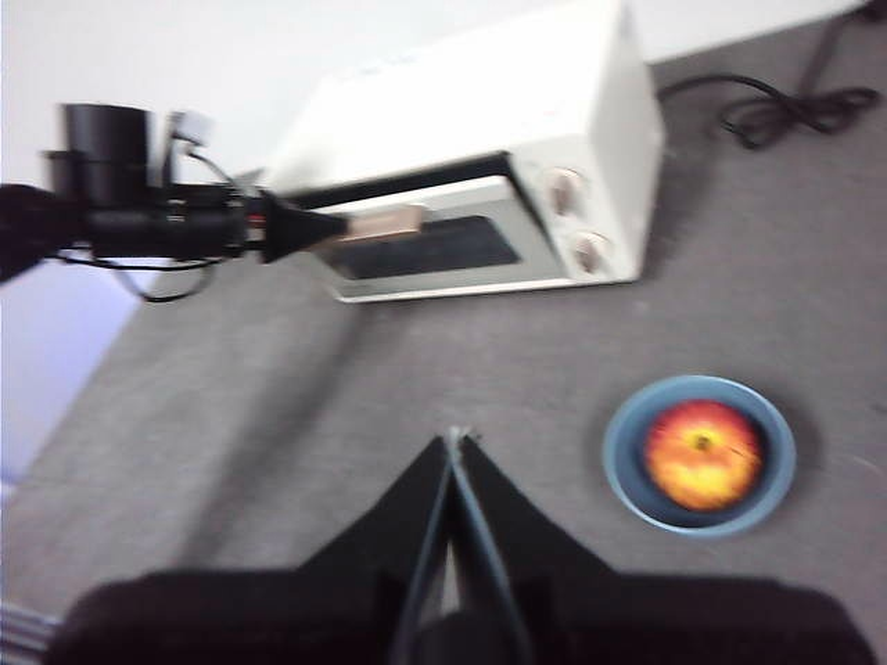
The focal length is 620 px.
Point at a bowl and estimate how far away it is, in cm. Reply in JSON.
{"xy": [622, 463], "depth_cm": 47.0}
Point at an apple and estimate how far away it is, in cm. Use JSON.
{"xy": [699, 455], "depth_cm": 43.0}
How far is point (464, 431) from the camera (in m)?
0.599
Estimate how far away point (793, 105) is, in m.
0.628
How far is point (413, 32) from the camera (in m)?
0.878
